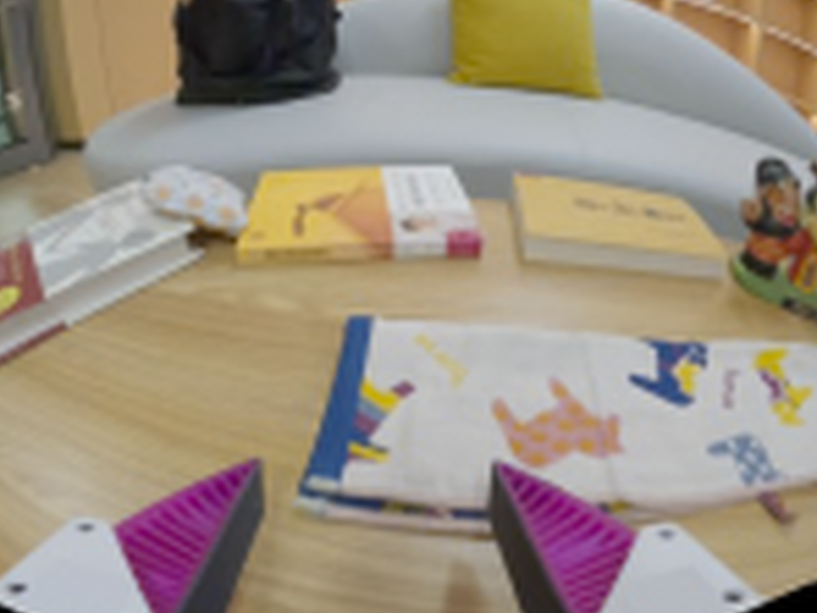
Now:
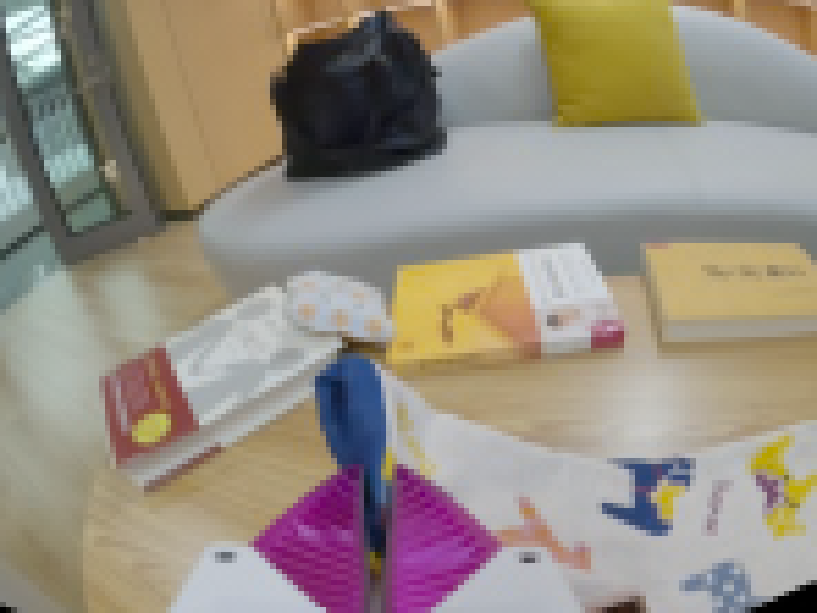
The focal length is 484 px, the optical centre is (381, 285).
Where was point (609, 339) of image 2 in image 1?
[466, 248]
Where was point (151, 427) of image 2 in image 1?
[2, 300]
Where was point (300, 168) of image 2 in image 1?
[191, 95]
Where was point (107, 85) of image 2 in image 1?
[23, 9]
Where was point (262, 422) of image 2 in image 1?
[107, 302]
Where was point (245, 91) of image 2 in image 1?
[155, 27]
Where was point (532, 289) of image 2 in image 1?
[391, 197]
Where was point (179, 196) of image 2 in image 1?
[74, 124]
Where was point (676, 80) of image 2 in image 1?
[581, 54]
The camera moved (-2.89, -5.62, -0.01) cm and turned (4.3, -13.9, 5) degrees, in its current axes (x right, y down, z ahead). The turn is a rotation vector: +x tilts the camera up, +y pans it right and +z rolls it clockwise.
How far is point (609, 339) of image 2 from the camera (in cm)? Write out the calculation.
In image 1: (466, 248)
Lens distortion: too large to triangulate
Estimated depth ≈ 36.5 cm
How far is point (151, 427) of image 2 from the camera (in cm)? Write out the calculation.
In image 1: (2, 300)
Lens distortion: too large to triangulate
Estimated depth ≈ 34.6 cm
